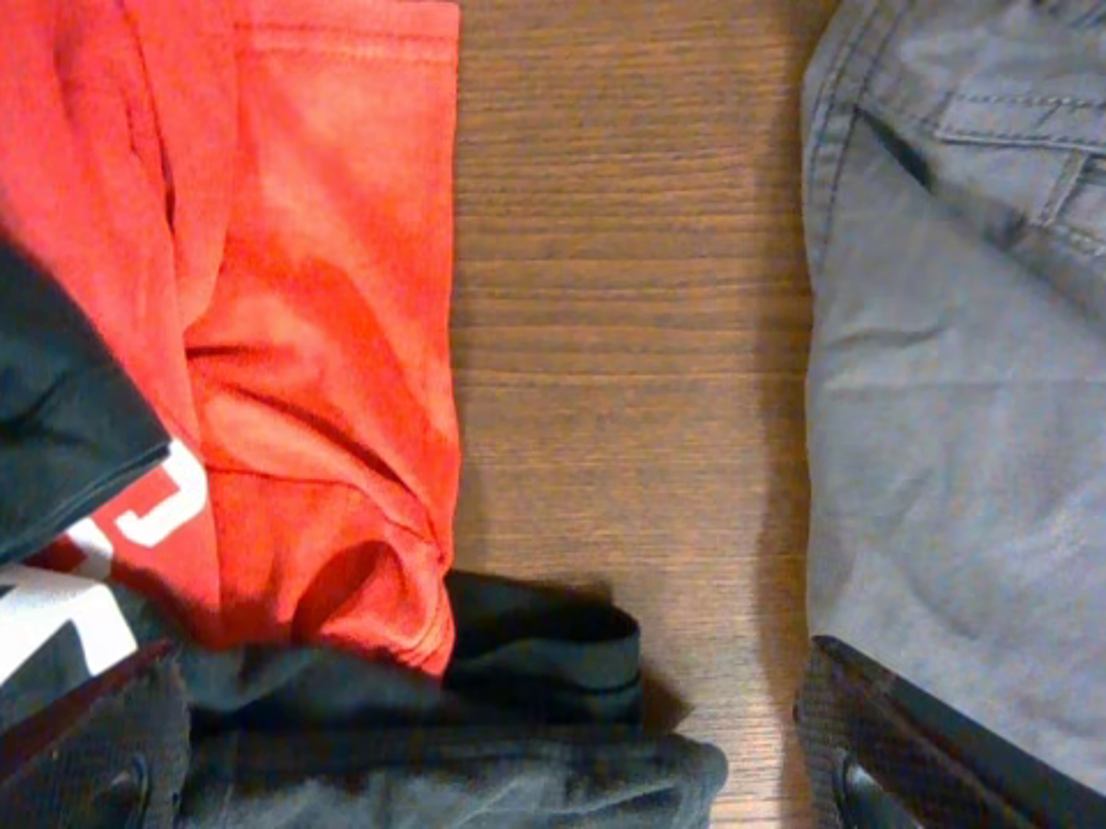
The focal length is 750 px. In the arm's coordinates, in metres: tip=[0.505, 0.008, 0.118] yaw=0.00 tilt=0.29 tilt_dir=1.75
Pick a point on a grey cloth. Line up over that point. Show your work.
Grey cloth: at (1019, 123)
Going straight down, the gripper lands at: (517, 457)
Gap right in the image ≈ 0.132 m
Gap up in the image ≈ 0.093 m
Image right, in the arm's axes = (cos(yaw), sin(yaw)) = (cos(0.00), sin(0.00)) = (1.000, 0.000)
Image up, in the arm's axes = (-sin(yaw), cos(yaw)) = (0.000, 1.000)
Move = gap right · image right + gap up · image up = 0.132 · (1.000, 0.000) + 0.093 · (0.000, 1.000) = (0.132, 0.093) m
Goal = tip + move = (0.505, 0.008) + (0.132, 0.093) = (0.637, 0.101) m
Length of the move = √(0.132² + 0.093²) = 0.161 m
Already lined up (within 0.02 m)? 0.161 ≥ 0.02, so no
